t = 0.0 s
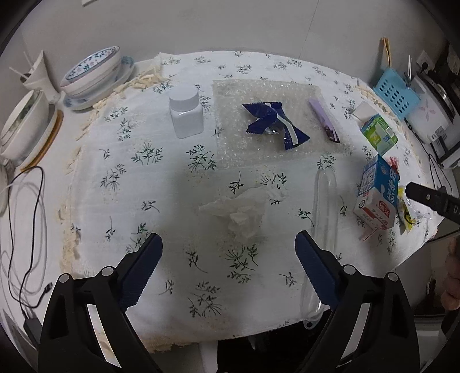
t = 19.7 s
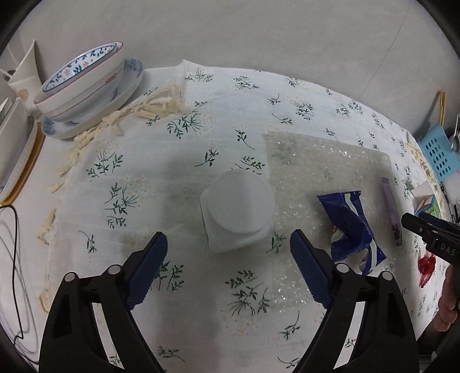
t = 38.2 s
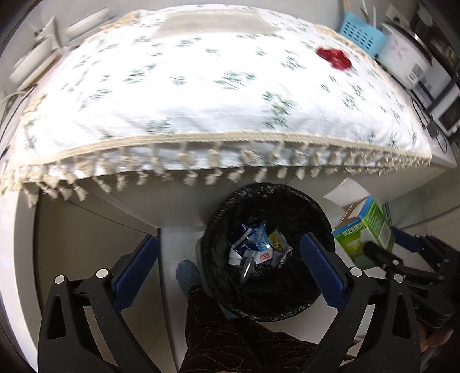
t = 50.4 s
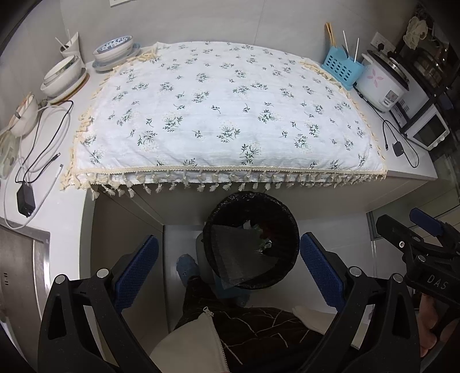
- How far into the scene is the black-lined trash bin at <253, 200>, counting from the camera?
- Roughly 53.2cm
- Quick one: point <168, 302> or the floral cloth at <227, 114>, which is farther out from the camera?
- Point <168, 302>
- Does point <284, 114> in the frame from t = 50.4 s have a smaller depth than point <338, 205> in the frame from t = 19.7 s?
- Nope
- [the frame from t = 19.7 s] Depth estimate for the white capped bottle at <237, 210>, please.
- Roughly 8.9cm
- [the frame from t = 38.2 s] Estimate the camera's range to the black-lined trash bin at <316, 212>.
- Roughly 35.1cm
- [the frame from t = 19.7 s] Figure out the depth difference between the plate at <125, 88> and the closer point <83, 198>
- Roughly 4.4cm
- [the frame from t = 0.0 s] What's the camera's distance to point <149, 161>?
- Roughly 22.3cm
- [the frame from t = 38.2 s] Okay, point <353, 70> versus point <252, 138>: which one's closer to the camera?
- Point <252, 138>
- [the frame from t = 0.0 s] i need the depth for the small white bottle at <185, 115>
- Roughly 20.2cm
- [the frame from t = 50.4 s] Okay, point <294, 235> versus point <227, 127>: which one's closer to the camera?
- Point <227, 127>
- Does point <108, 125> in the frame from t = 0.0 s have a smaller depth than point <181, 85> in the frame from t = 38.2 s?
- Nope
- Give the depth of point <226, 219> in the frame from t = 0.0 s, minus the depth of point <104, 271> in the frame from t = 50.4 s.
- 13.9cm
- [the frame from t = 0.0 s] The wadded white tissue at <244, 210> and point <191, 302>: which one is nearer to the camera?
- Point <191, 302>
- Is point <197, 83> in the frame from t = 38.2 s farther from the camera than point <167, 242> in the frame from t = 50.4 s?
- Nope
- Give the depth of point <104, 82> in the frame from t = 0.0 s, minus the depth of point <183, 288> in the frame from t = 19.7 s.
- 11.3cm
